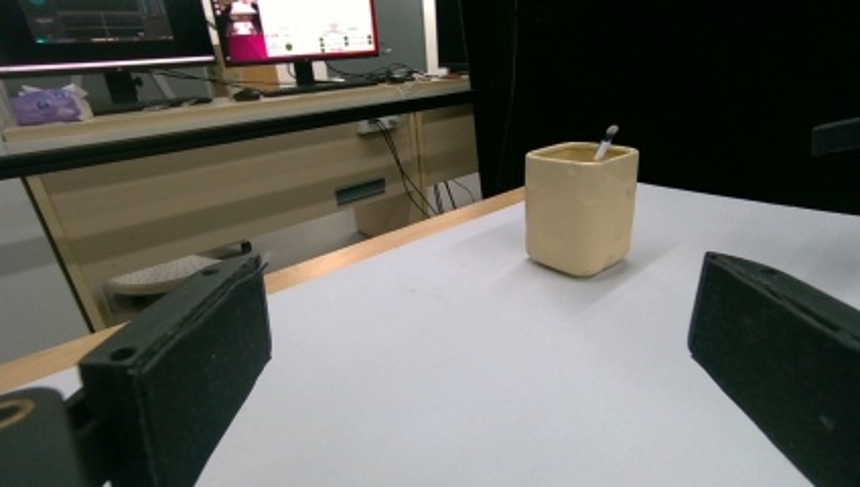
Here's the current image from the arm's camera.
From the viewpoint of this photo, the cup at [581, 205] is 37.5 centimetres away.
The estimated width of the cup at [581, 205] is 9.7 centimetres.
